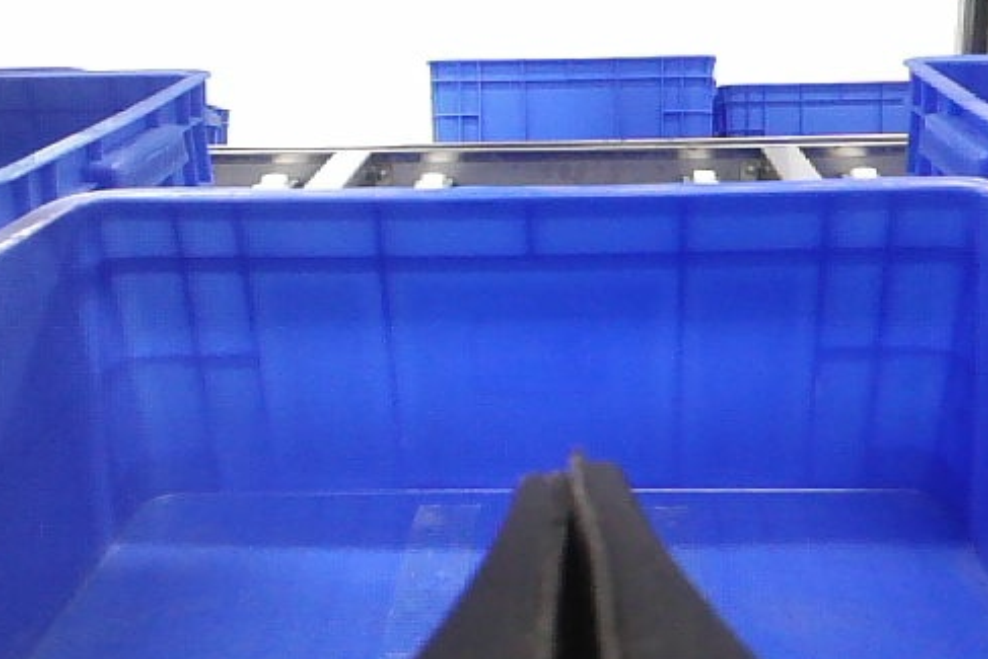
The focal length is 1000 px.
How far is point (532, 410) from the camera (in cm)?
48.9
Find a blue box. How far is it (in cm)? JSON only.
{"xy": [15, 140], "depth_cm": 79.8}
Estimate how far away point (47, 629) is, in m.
0.418
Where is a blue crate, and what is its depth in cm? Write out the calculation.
Position in the image: (587, 96)
Endpoints: (433, 101), (713, 96)
Size in pixels = √((713 − 433)² + (101 − 96)²) = 280 px
Real size ≈ 42.5 cm
Depth = focal length × real size ÷ size in pixels = 1000 × 42.5 ÷ 280 = 151.8 cm
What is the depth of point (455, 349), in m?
0.478
